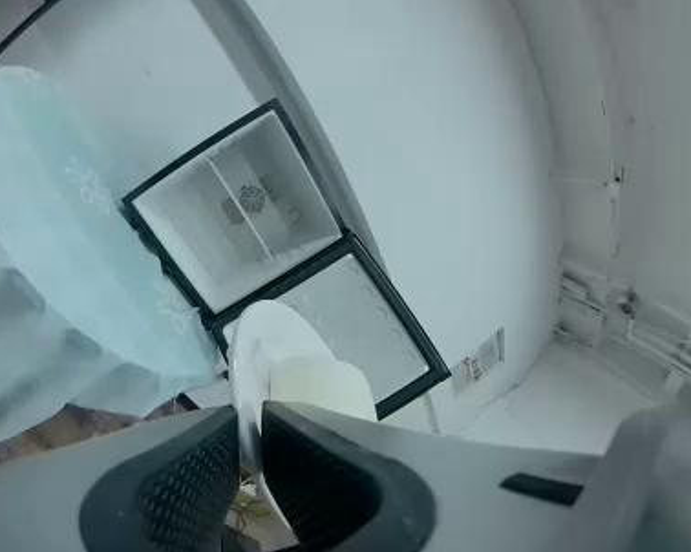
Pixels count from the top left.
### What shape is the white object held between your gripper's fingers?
Round and flat

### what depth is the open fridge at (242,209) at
About 792 millimetres

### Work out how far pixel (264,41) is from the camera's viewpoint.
About 896 millimetres

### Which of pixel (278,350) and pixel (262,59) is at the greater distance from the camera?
Pixel (262,59)

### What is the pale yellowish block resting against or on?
The pale yellowish block is on the white plate.

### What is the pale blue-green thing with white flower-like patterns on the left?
It looks like a cloth draped over a table.

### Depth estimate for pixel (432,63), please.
About 1218 millimetres

